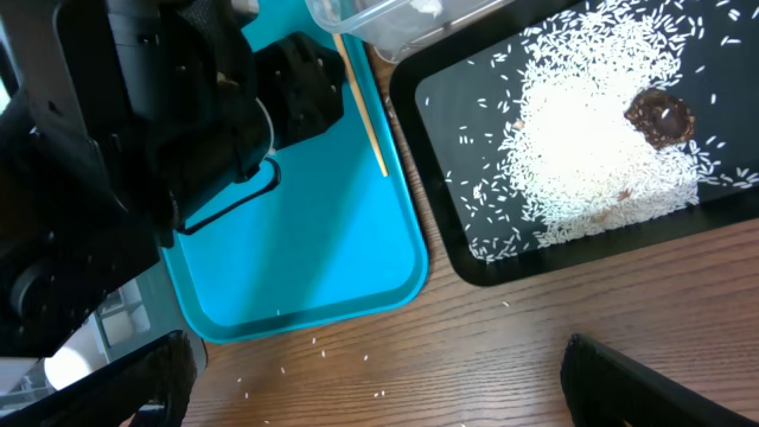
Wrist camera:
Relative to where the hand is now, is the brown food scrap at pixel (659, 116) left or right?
right
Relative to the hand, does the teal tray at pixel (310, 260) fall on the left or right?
left
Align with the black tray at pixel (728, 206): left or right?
right
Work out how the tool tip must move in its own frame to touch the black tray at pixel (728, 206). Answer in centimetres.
right by 23.6cm, then down by 3.2cm, then forward by 16.4cm
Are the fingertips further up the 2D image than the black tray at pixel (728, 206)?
no
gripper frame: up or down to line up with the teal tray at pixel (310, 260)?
down
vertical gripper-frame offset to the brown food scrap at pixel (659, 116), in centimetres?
up by 2.3cm
